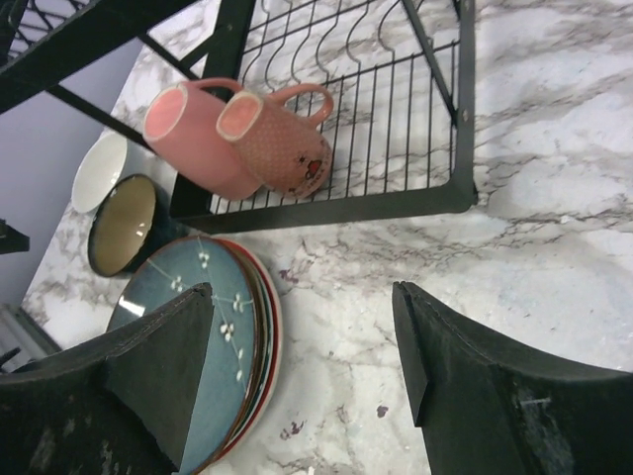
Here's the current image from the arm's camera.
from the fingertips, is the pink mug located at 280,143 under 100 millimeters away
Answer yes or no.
No.
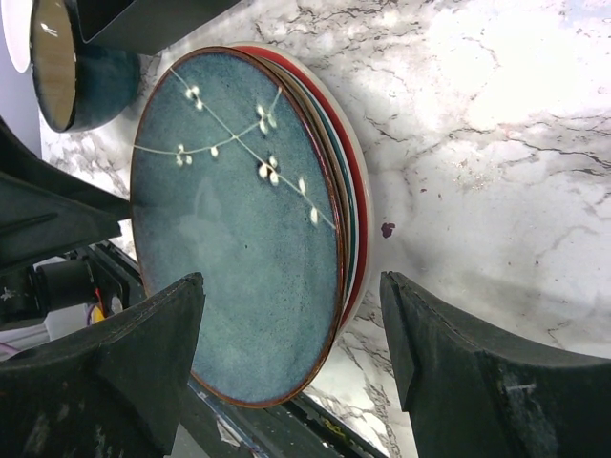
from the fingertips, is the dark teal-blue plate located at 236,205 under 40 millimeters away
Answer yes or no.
No.
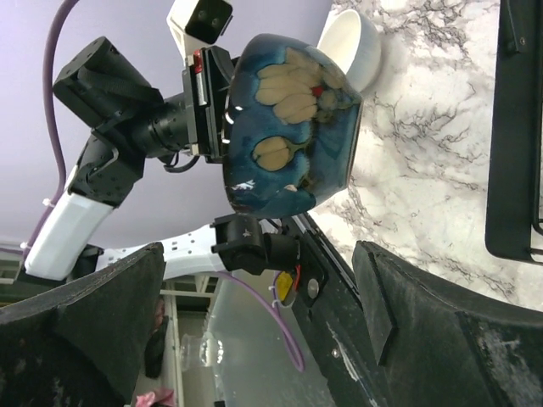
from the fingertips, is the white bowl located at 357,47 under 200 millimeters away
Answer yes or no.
No.
